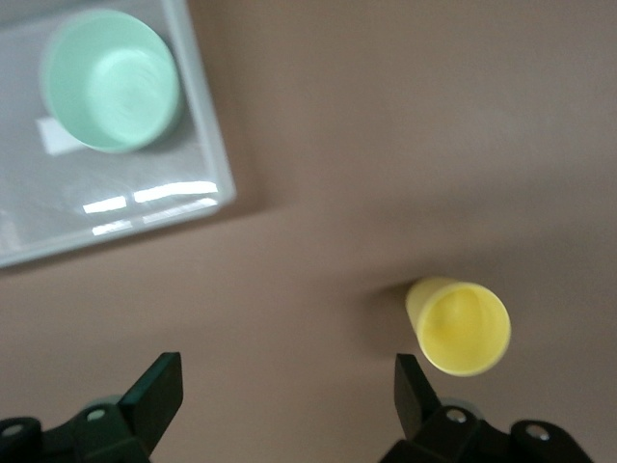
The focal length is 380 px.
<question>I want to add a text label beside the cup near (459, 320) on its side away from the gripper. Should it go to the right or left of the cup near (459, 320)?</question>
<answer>right</answer>
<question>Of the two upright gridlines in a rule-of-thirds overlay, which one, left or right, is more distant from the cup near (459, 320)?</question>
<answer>left</answer>
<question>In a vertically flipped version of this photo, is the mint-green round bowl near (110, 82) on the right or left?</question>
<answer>left</answer>
